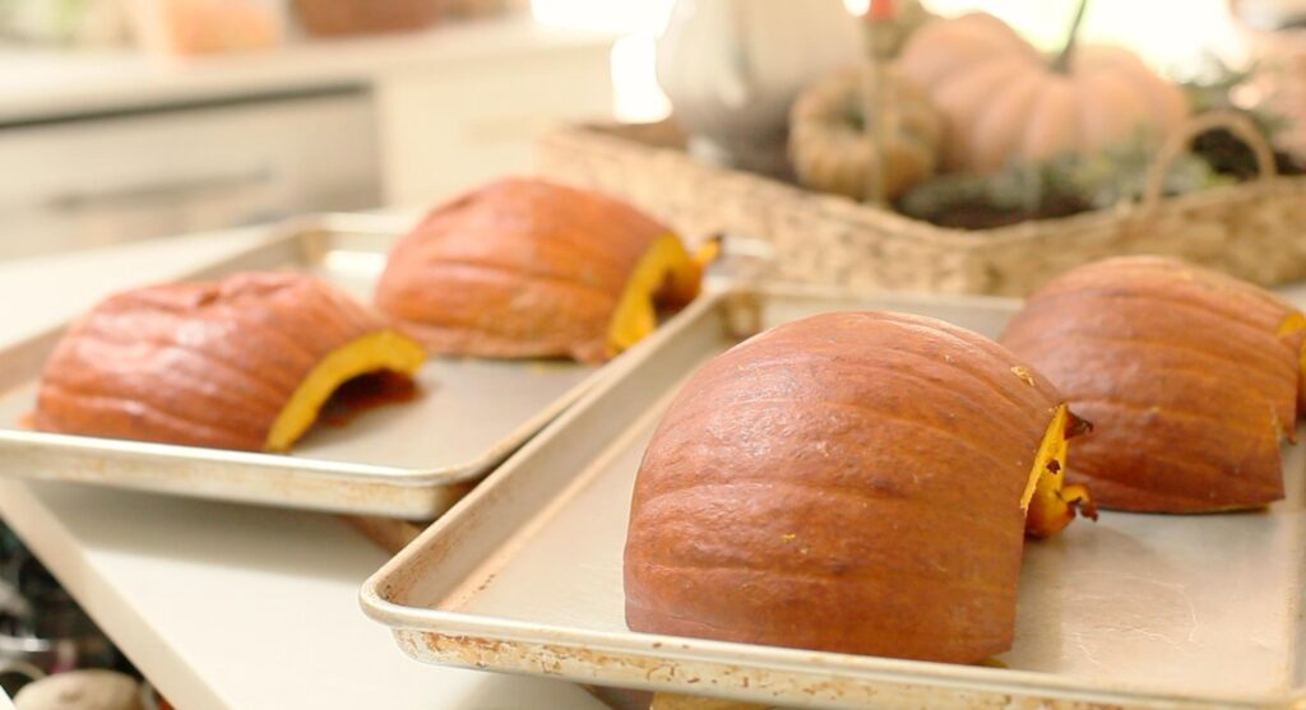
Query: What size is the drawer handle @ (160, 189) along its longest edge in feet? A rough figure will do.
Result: 1 foot
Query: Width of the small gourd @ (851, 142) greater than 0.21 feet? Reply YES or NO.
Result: YES
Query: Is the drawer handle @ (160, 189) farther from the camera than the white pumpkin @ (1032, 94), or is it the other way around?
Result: The drawer handle
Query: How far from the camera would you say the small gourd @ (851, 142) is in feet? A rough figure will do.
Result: 6 feet
